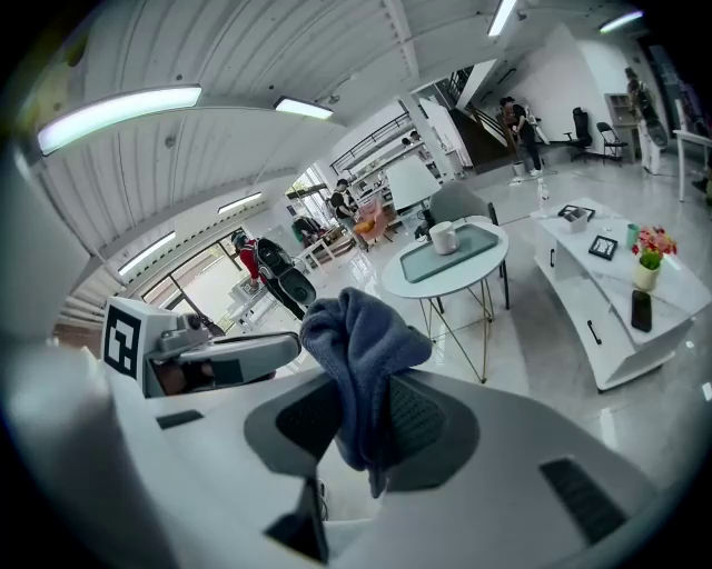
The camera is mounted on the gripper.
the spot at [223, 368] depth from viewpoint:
9.5 cm
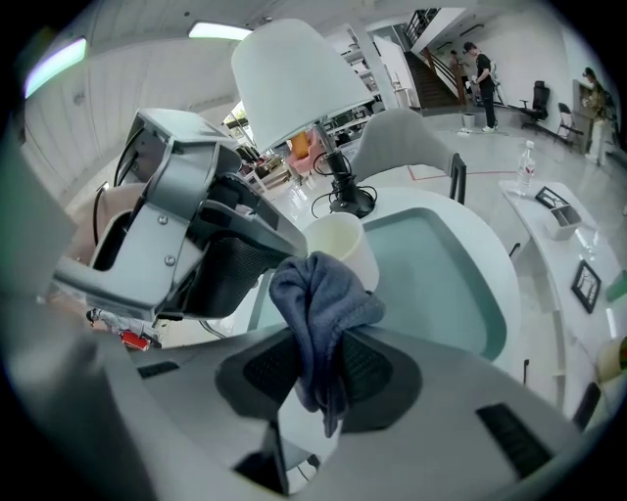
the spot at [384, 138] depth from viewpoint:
54.4 cm
